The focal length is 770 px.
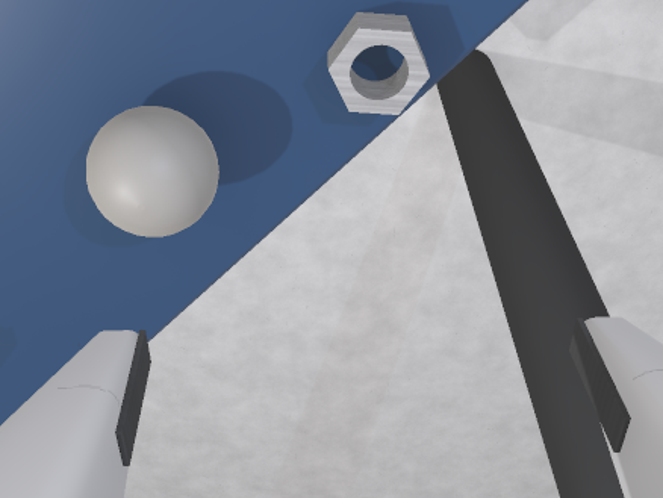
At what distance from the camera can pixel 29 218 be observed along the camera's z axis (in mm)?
267

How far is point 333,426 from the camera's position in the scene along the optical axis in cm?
168.4

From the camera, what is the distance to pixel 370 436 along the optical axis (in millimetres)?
1706

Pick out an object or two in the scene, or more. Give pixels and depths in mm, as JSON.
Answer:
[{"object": "nut", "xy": [382, 90], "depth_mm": 233}, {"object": "ball", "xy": [152, 171], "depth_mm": 214}]

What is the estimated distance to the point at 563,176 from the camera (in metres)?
1.319

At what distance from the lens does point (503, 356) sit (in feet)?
5.139

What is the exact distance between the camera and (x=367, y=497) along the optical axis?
6.013 ft

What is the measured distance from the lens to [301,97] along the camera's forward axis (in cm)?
24.2

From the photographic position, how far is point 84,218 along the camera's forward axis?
0.877 ft
